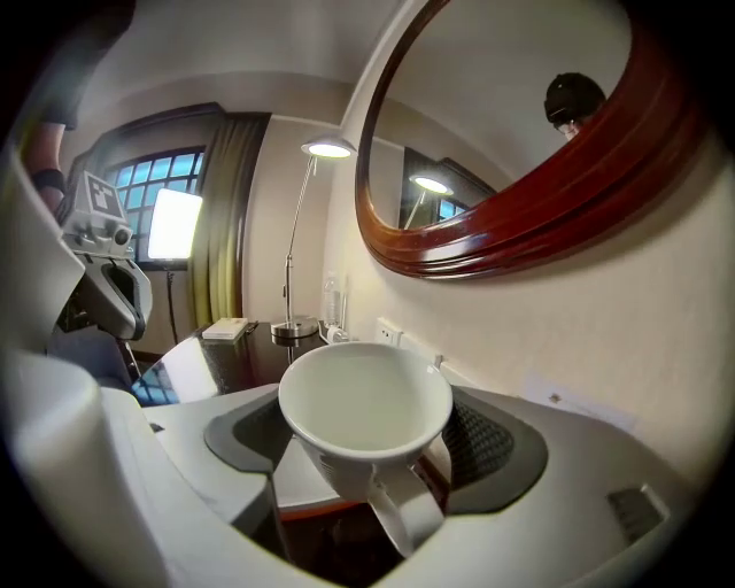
Input: Assess if the surface at (368, 204) is at a larger distance from the camera than the surface at (312, 295).
a) Yes
b) No
Output: b) No
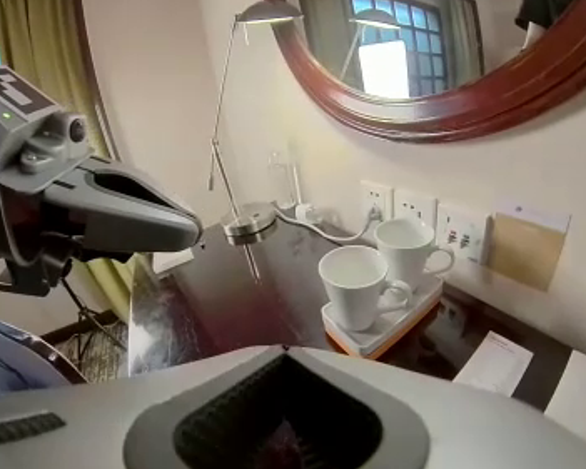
Input: Assess if the surface at (102, 146) is at a larger distance from the camera than the surface at (446, 137).
a) Yes
b) No
Output: a) Yes
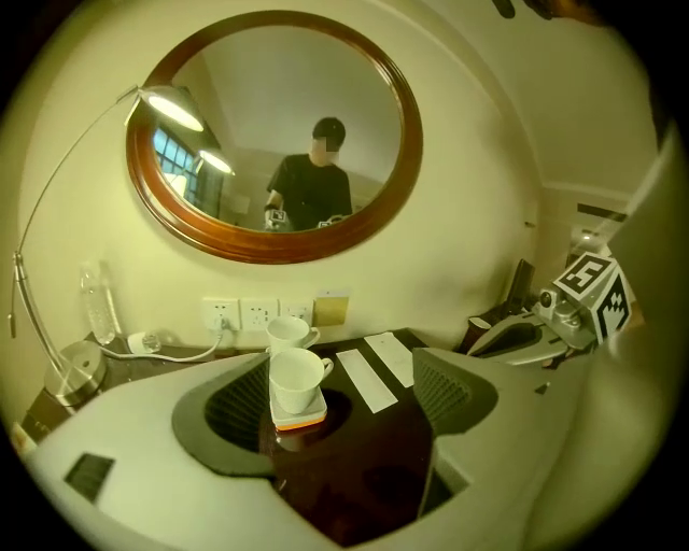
Input: Assess if the surface at (445, 372) is at a larger distance from the camera than the surface at (440, 171).
a) Yes
b) No
Output: b) No
